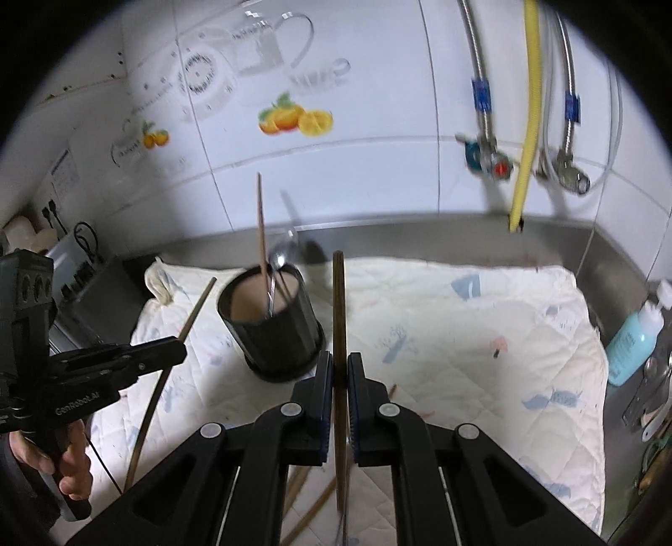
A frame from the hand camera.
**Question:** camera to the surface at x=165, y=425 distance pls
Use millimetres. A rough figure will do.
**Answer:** 261 mm

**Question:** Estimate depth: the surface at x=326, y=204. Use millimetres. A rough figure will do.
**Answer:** 358 mm

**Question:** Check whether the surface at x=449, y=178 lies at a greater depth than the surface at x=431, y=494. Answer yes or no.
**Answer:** yes

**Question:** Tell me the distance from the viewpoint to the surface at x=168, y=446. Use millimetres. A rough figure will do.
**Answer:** 238 mm

